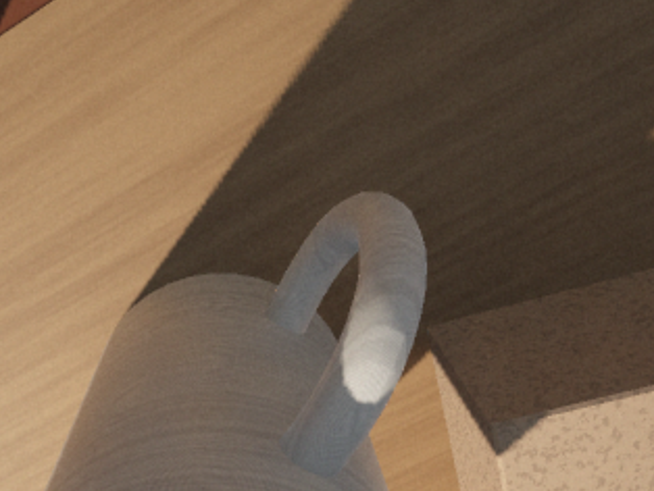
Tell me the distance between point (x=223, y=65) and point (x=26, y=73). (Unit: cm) 4.5 centimeters.
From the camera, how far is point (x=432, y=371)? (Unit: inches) 7.8 inches.
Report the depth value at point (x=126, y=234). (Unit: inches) 7.0 inches.
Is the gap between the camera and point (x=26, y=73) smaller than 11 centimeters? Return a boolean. False
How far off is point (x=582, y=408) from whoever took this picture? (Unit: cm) 14.4 centimeters.
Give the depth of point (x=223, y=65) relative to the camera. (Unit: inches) 6.7 inches.
